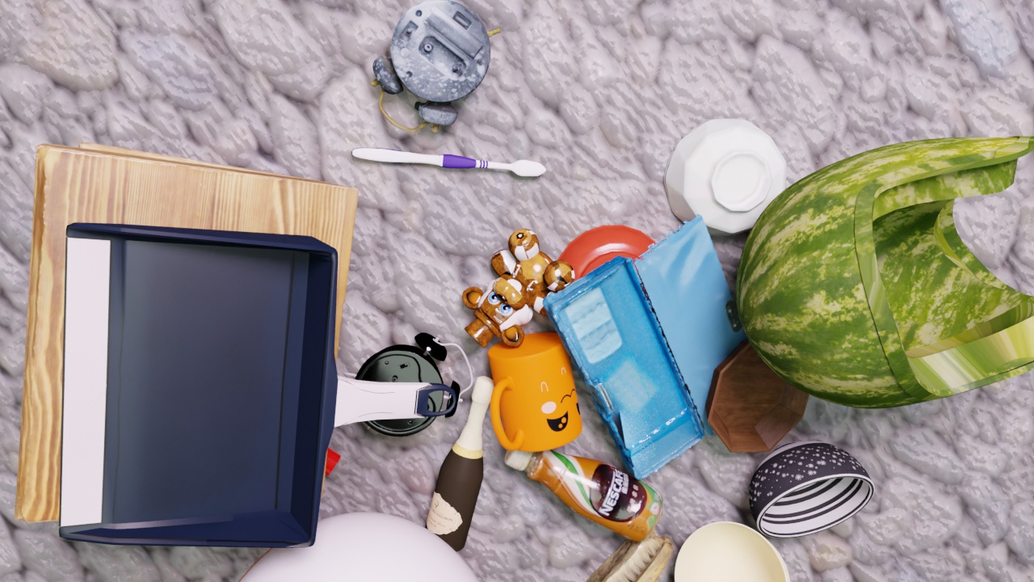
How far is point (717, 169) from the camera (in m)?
0.674
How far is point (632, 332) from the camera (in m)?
0.710
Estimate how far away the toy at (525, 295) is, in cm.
71.9
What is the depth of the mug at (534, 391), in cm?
71.8
